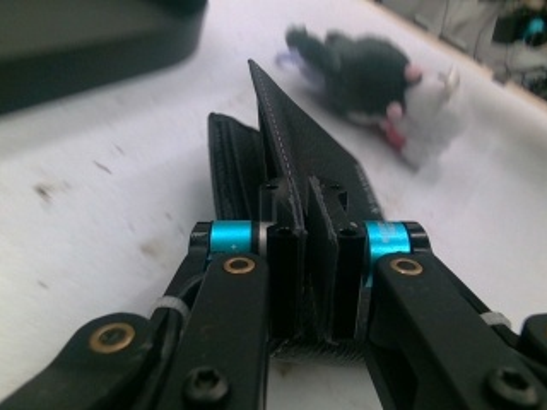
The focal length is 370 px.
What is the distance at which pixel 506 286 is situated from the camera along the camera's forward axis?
0.208 m

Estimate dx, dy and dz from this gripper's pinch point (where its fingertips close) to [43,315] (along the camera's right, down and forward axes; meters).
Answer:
(-0.084, 0.029, 0.007)

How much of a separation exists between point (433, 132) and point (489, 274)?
0.092 m

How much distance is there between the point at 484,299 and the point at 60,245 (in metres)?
0.202

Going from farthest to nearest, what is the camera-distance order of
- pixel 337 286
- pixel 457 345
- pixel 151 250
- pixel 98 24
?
pixel 98 24 > pixel 151 250 > pixel 337 286 > pixel 457 345

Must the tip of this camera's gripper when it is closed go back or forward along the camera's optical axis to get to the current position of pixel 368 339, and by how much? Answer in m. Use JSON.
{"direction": "back", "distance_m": 0.031}

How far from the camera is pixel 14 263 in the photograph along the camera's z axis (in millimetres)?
128

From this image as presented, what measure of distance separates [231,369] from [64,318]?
0.323 feet

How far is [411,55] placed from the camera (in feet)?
1.397

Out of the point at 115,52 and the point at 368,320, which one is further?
the point at 115,52

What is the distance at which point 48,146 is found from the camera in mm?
167

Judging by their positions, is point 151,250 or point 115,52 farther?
point 115,52

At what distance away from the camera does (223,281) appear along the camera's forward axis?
69 millimetres

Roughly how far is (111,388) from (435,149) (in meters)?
0.241

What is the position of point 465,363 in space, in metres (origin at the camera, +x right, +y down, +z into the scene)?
(0.026, 0.022, 0.051)

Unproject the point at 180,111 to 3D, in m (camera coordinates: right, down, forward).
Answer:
(-0.055, -0.054, 0.216)

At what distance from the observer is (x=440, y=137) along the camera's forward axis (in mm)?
239

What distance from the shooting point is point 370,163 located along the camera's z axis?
0.246 meters

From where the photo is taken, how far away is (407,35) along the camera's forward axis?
1.561ft

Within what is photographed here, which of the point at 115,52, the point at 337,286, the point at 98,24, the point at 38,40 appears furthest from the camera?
the point at 98,24

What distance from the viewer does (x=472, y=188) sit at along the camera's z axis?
0.878 ft

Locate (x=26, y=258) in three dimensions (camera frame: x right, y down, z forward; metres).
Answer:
(-0.089, 0.019, 0.131)

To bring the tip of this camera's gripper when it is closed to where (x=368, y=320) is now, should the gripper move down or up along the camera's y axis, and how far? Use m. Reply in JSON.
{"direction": "down", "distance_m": 0.018}

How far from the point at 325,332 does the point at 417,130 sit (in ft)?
0.626

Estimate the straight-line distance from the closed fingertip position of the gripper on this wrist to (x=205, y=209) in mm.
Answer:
72

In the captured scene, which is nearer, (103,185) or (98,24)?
(103,185)

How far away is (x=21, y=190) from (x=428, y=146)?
227 millimetres
